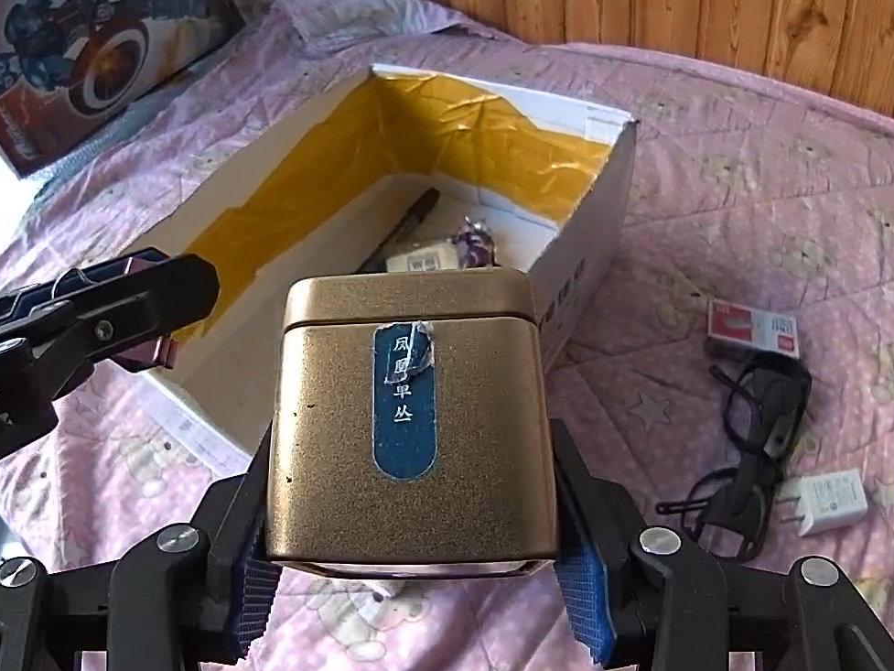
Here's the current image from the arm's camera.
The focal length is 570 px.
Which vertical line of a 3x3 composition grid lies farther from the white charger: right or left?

left

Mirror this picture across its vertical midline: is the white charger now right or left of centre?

left

